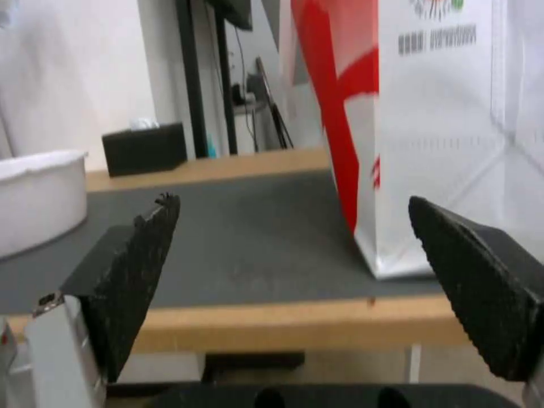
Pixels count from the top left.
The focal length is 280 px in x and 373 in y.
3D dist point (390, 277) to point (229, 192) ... 36 cm
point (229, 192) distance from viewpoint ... 57 cm
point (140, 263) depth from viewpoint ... 9 cm
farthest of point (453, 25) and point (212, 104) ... point (212, 104)
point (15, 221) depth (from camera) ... 40 cm
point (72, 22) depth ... 87 cm
